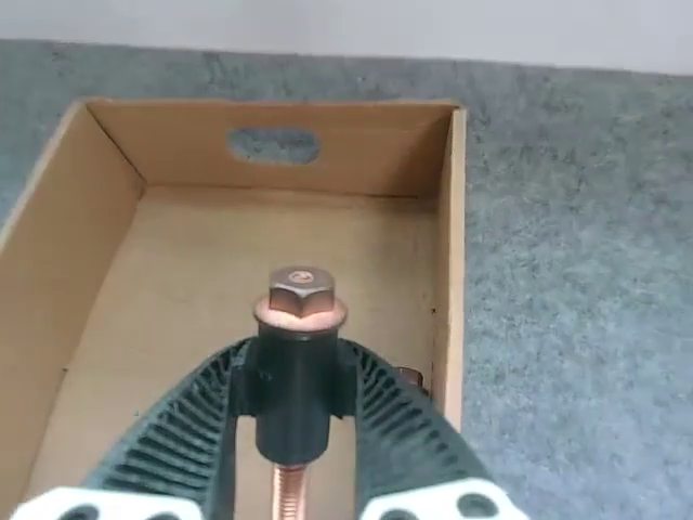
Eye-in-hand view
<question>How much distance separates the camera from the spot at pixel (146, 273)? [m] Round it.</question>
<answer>0.27 m</answer>
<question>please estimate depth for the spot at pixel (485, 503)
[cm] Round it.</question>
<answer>8 cm</answer>
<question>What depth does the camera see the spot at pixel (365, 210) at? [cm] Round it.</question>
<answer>27 cm</answer>
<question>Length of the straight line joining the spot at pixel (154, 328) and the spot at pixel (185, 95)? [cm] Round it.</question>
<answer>17 cm</answer>
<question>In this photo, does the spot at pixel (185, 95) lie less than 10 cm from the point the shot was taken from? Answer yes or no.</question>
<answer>No</answer>
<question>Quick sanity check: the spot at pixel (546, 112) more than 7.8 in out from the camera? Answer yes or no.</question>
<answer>Yes</answer>
